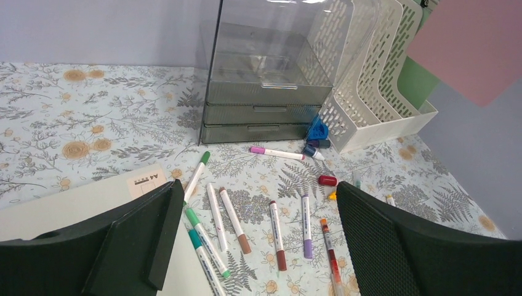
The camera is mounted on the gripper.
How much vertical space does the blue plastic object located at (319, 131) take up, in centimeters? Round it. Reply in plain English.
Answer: Its top is 6 centimeters up.
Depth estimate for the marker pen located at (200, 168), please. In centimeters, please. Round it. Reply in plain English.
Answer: The camera is 49 centimeters from the marker pen located at (200, 168).
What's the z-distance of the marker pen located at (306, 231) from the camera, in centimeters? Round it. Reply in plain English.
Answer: It's roughly 47 centimeters from the lens.
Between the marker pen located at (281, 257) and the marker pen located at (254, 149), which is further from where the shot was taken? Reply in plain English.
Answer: Looks like the marker pen located at (254, 149).
